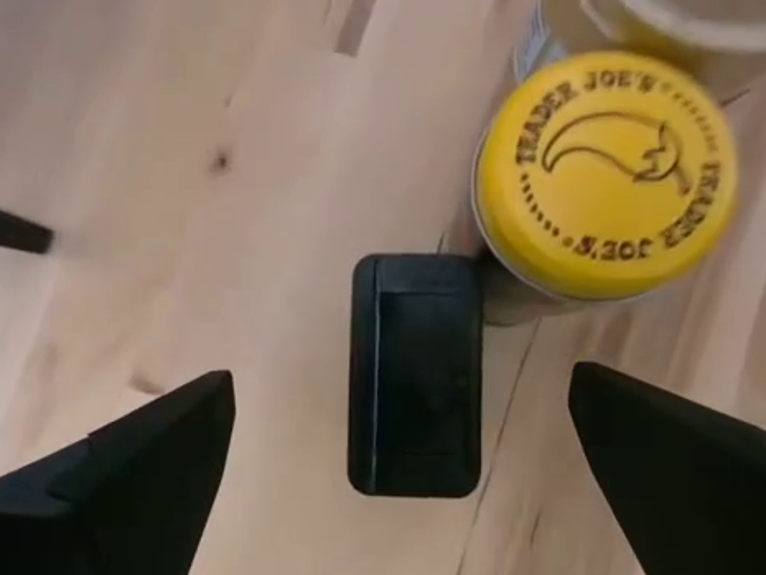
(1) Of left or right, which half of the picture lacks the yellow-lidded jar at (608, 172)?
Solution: left
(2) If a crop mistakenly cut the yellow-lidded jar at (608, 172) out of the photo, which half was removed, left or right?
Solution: right
